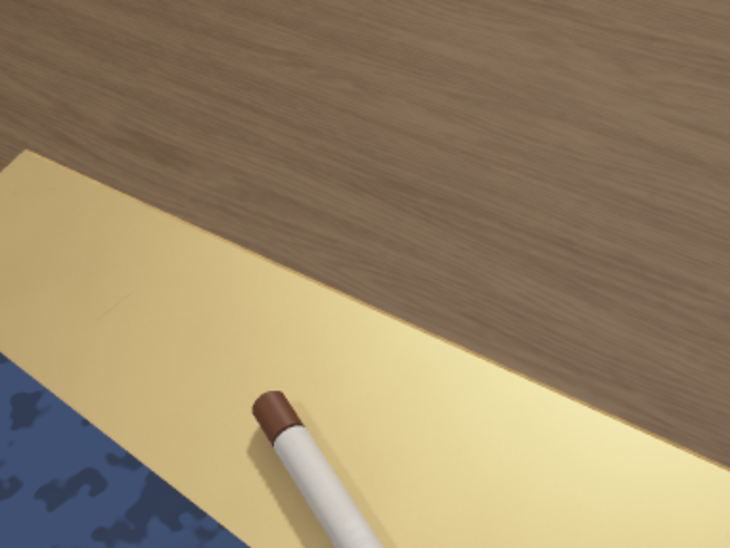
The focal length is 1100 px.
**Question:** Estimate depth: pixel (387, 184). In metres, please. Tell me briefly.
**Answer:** Depth: 1.171 m.

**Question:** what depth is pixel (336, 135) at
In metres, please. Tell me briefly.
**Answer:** Around 1.232 m.

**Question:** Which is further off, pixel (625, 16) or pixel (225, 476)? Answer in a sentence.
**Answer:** Pixel (625, 16), it's more distant.

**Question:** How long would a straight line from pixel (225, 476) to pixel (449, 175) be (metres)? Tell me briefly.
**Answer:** Looks like 0.935 m.

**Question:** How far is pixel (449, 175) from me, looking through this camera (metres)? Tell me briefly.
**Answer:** Roughly 1.165 m.

